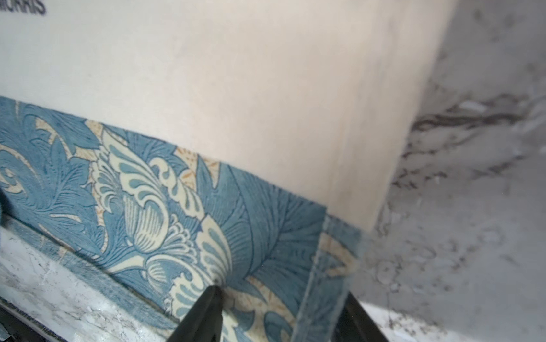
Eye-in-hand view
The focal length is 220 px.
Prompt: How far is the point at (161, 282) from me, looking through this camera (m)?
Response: Roughly 0.121 m

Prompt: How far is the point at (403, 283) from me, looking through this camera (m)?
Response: Roughly 0.088 m

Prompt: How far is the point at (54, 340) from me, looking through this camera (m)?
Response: Roughly 0.280 m

